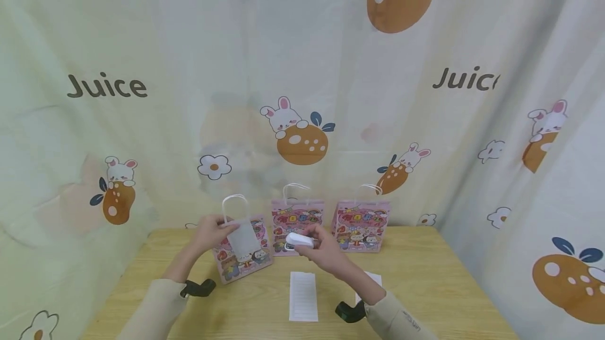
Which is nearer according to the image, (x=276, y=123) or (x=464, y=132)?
(x=276, y=123)

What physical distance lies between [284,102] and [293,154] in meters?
0.157

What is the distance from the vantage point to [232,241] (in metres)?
0.610

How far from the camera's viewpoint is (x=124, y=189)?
66.5cm

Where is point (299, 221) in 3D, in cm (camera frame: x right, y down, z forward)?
(2.0, 16.6, 67.0)

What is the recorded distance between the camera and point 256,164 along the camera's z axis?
0.650 meters

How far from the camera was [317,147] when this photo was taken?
23.99 inches

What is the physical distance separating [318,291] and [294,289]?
0.214ft

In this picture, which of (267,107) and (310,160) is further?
(310,160)

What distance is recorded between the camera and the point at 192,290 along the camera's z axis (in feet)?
1.506

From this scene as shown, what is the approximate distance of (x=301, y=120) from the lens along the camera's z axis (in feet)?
1.856

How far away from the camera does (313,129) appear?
1.896 feet

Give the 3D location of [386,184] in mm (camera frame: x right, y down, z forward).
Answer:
(305, 53, 754)

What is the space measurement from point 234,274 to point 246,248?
9.1 cm

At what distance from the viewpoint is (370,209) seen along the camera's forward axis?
0.654 meters

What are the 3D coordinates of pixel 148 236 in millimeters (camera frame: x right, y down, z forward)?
(-486, 251, 785)

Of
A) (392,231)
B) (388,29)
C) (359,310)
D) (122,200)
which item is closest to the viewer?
(359,310)

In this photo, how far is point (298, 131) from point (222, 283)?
19.80 inches

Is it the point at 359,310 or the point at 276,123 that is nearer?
the point at 359,310

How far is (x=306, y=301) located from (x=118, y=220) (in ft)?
1.831

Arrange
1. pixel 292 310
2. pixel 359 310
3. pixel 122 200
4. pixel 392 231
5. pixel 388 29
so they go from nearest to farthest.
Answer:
pixel 359 310, pixel 388 29, pixel 292 310, pixel 122 200, pixel 392 231

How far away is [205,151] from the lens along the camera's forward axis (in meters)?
0.615

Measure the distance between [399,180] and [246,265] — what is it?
1.824 feet
